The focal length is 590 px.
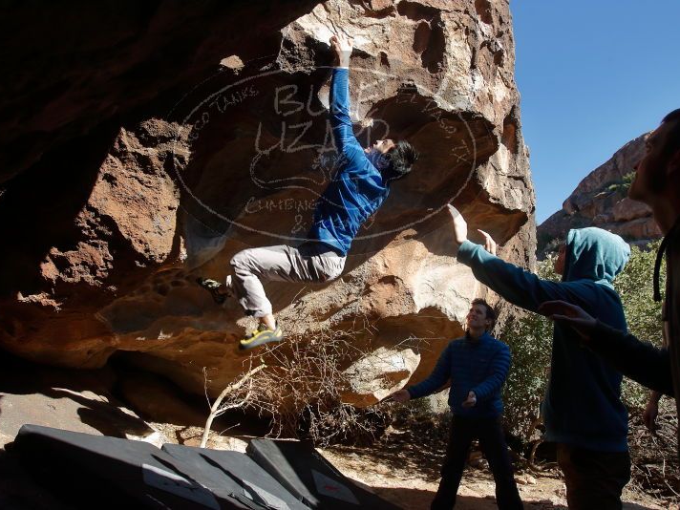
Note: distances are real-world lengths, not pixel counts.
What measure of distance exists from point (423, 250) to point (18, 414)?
3835 millimetres

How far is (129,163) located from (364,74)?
191 cm

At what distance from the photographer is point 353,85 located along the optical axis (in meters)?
4.51

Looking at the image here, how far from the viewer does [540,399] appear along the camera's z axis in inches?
291

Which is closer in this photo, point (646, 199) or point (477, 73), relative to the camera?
point (646, 199)

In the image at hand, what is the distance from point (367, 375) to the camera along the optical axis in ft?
20.5

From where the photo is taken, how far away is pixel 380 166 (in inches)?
165

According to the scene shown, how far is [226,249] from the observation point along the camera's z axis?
494 cm

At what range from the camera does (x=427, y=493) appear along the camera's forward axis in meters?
6.07

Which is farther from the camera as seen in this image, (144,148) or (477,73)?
(477,73)

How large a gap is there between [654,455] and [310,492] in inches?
184

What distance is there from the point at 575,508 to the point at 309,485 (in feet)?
7.57

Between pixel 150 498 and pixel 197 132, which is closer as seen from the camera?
pixel 150 498

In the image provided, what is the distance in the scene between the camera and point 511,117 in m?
6.07

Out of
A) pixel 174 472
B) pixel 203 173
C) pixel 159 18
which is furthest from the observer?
pixel 203 173

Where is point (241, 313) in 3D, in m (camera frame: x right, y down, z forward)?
(-0.89, 0.53, 5.28)

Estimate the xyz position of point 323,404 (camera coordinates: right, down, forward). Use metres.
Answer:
(-0.19, 1.66, 6.51)

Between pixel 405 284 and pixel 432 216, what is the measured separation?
727 millimetres

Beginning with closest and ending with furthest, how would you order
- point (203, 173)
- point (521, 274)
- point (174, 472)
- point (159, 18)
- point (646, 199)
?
point (646, 199) → point (159, 18) → point (521, 274) → point (174, 472) → point (203, 173)

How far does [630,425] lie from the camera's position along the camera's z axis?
23.7 ft

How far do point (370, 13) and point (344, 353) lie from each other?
330 cm

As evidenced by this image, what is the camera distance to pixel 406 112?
483 cm

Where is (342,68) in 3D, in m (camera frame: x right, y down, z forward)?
(0.02, -1.24, 3.89)
